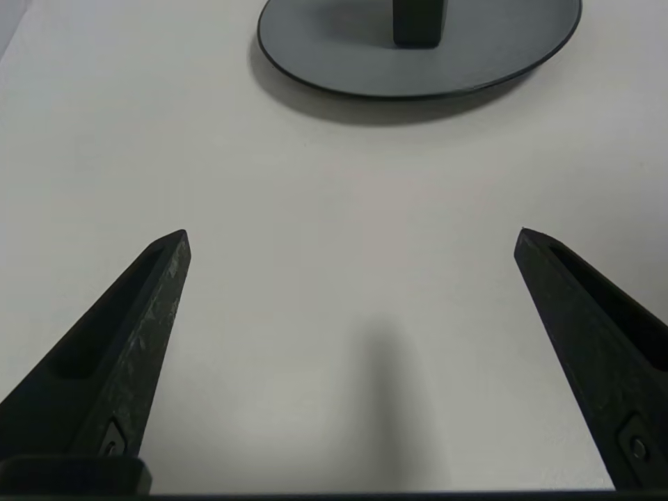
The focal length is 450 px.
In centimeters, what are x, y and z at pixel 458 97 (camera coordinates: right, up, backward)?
(8.0, 9.8, -29.0)

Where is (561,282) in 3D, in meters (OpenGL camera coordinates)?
(0.050, -0.007, -0.100)

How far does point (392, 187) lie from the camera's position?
0.834 feet

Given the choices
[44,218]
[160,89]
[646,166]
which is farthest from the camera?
[160,89]

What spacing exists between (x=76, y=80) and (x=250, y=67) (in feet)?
0.492

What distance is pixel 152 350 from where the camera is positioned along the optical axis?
8.9cm

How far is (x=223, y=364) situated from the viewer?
8.15 inches

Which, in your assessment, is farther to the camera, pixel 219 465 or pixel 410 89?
pixel 410 89

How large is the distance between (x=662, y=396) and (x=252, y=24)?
1.274ft

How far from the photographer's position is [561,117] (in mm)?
269

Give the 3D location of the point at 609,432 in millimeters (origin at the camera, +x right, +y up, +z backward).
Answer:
(51, -34, -85)

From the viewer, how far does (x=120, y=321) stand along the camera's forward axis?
84 mm

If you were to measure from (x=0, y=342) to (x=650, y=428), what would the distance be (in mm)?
274

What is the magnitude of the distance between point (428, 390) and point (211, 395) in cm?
9.5

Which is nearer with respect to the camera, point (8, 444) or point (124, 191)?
point (8, 444)

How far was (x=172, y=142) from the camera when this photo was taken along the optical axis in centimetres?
29.9

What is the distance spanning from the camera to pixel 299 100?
1.008ft

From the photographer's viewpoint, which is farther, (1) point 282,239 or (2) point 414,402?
(1) point 282,239

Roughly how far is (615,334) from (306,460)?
13.4cm

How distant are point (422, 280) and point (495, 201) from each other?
0.062m

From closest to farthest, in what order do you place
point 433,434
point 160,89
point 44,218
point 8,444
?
1. point 8,444
2. point 433,434
3. point 44,218
4. point 160,89

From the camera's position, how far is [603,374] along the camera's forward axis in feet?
0.285

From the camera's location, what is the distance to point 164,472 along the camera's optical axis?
7.21 inches
